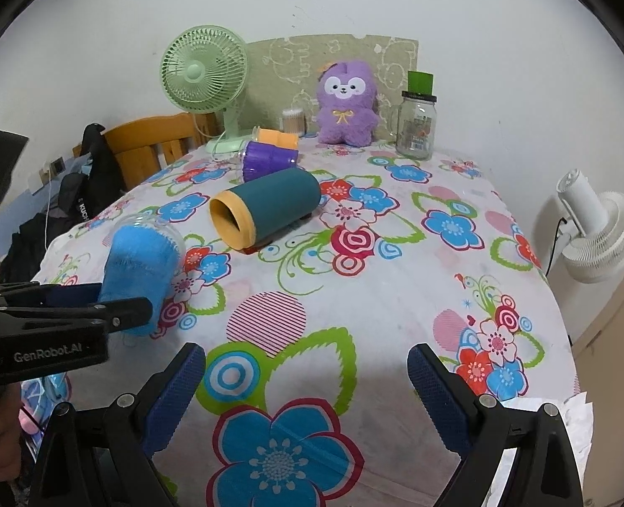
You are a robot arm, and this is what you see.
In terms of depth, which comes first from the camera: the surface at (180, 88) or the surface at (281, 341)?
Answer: The closer one is the surface at (281, 341).
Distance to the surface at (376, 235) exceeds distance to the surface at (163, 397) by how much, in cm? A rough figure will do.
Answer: About 20 centimetres.
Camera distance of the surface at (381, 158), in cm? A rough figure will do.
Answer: 47 centimetres or so.
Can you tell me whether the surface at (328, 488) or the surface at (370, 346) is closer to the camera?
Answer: The surface at (328, 488) sits closer.
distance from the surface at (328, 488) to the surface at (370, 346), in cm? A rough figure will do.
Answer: roughly 10 centimetres
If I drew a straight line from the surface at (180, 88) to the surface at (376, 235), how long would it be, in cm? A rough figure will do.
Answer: It comes to 53 centimetres.
